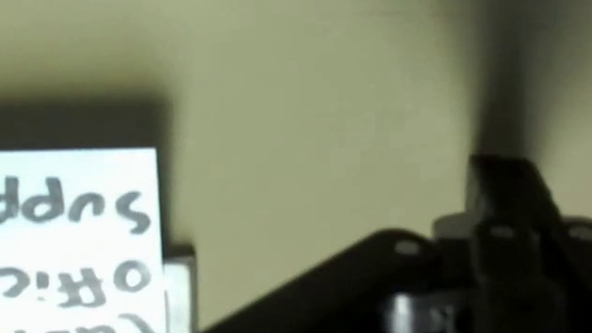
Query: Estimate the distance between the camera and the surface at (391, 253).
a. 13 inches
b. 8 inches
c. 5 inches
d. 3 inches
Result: c
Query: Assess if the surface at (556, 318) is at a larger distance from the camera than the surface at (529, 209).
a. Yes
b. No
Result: b
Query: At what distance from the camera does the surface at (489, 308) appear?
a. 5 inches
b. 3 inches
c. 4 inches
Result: c
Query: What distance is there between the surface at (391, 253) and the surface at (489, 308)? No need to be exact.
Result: 1 inch
